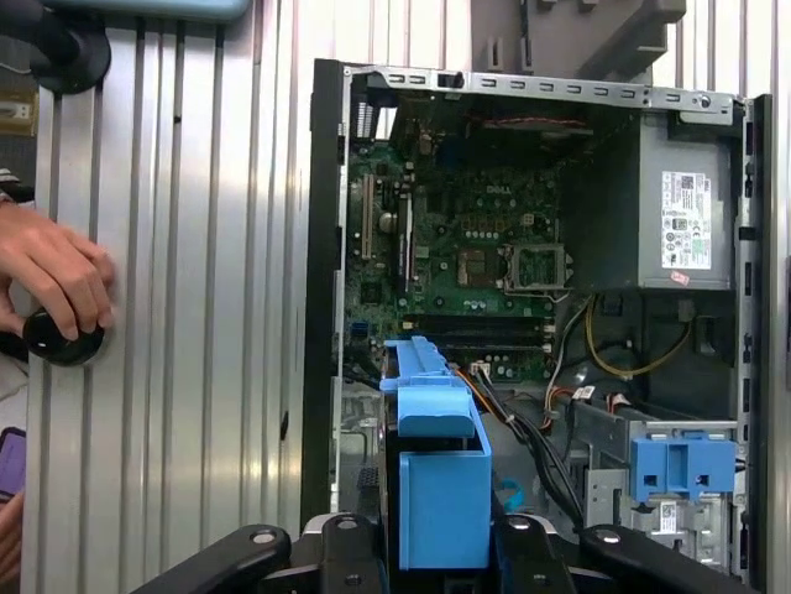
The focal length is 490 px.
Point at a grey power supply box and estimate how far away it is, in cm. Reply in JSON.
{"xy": [649, 225], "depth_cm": 38.7}
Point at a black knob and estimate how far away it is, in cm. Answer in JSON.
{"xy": [42, 337], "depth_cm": 44.5}
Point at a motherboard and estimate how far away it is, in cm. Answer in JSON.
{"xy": [457, 262], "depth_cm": 51.4}
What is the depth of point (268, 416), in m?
0.515
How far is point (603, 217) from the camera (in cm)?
44.1
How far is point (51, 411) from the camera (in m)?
0.493
